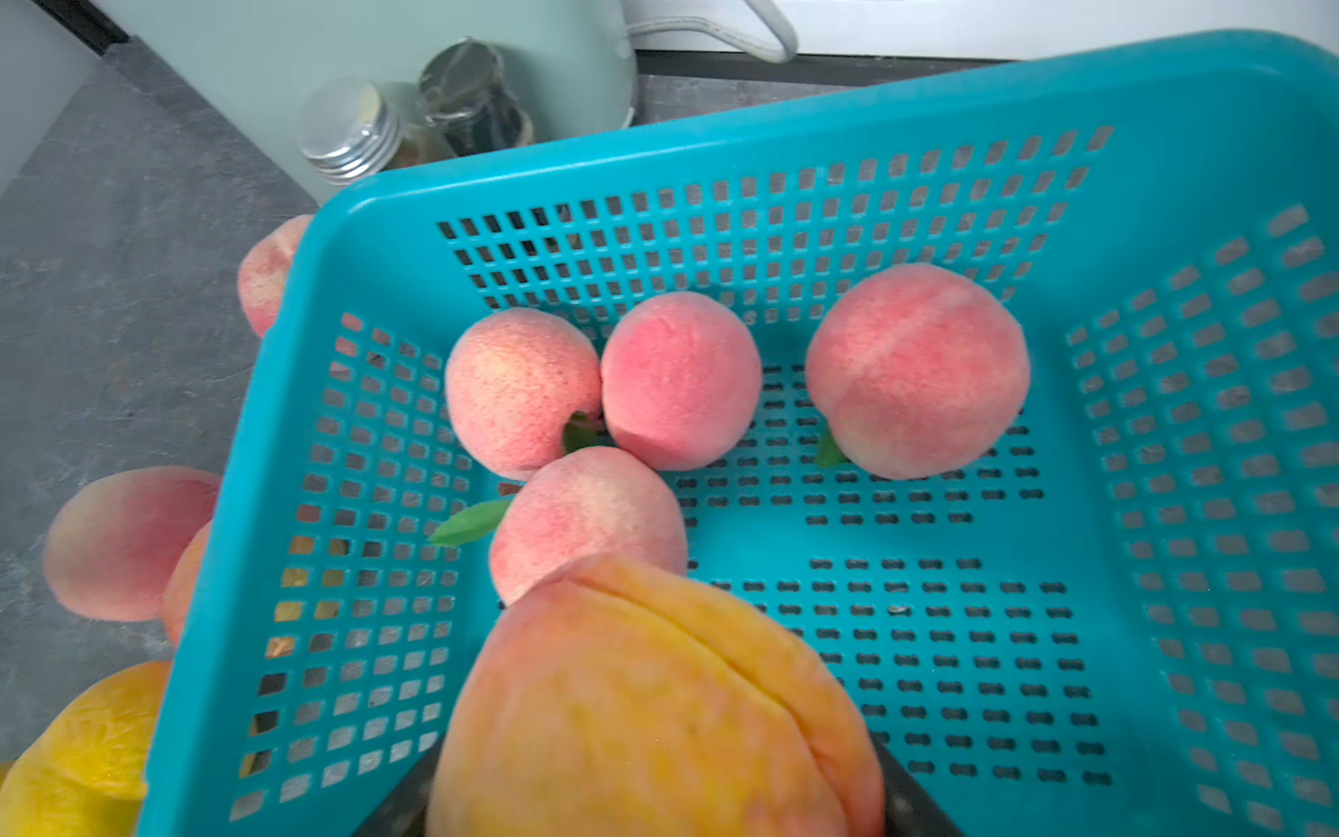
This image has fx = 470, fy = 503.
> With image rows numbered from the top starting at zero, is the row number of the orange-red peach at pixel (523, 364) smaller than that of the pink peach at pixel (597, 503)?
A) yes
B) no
A
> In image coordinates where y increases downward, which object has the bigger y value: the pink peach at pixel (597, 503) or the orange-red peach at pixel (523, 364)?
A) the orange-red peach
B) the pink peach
B
